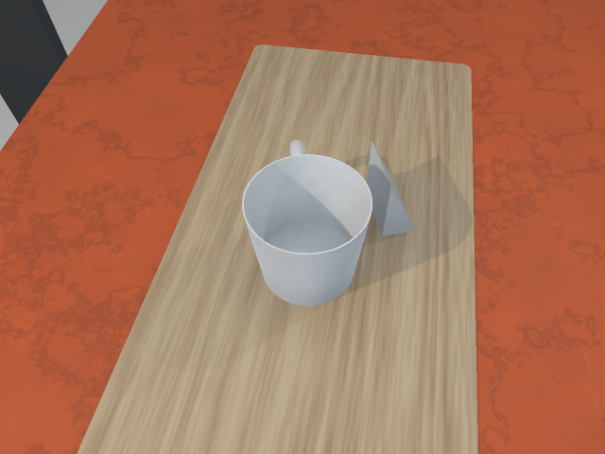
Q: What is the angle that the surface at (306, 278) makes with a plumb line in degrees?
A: About 5°.
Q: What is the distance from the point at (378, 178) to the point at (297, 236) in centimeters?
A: About 7.4 centimeters.
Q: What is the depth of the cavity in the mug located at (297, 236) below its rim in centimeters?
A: About 6.6 centimeters.
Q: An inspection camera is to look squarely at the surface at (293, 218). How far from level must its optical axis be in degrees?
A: About 6°.
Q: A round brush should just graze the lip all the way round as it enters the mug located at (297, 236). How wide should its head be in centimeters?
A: About 7.9 centimeters.
